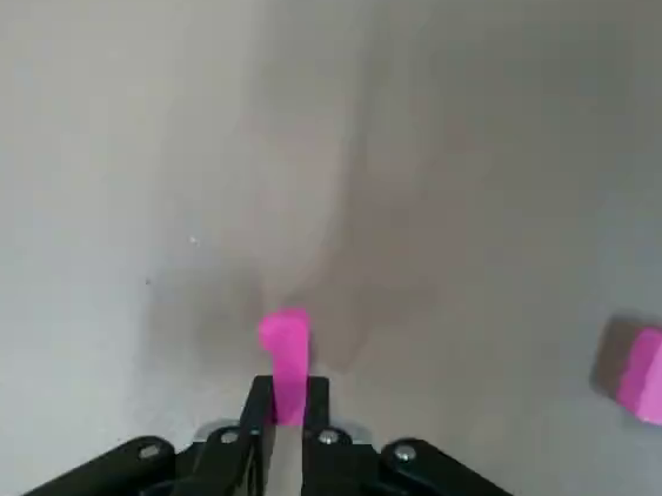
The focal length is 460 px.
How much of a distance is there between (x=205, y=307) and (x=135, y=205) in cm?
4.7

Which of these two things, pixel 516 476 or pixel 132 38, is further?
pixel 516 476

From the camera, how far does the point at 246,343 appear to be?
0.180 meters

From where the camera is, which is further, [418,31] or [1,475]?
[1,475]

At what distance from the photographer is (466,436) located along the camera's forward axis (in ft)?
0.608

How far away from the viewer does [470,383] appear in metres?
0.183

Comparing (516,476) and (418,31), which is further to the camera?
(516,476)

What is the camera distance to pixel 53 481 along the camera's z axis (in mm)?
91

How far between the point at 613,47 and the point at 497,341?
116 mm

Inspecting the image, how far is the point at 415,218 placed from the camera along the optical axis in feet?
0.571

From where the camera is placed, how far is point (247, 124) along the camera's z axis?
16.9cm

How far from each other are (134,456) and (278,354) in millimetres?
58

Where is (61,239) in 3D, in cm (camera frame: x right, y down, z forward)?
(-10.5, -0.3, 17.3)

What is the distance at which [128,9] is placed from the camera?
0.163m

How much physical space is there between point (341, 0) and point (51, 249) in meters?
0.145

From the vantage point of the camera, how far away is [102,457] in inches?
3.93

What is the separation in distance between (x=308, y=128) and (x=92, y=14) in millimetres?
89

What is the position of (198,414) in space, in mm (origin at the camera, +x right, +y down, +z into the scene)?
(-54, 68, 183)

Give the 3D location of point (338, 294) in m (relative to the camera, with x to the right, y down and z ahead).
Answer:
(0.003, 0.018, 0.178)

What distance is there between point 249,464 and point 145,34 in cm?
15.0

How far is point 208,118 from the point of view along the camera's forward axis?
0.553ft
